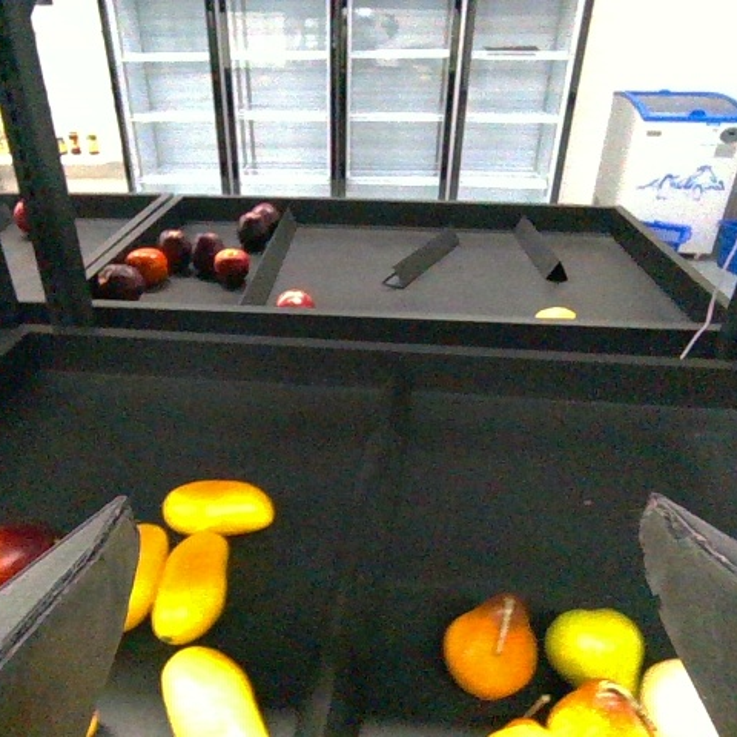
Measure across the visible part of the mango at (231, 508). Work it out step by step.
Real size ≈ 11.9 cm
Endpoints: (163, 508), (274, 508)
Size in the image = 274 - 163 = 111 px
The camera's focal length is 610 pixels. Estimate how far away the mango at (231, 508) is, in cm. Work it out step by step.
Distance from the camera = focal length × real size / size in the image = 610 × 11.9 / 111 = 65.4 cm
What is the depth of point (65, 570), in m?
0.08
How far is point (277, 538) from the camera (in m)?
0.67
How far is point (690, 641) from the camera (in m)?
0.09
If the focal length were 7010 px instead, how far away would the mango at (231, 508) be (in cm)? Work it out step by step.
Distance from the camera = focal length × real size / size in the image = 7010 × 11.9 / 111 = 751.5 cm
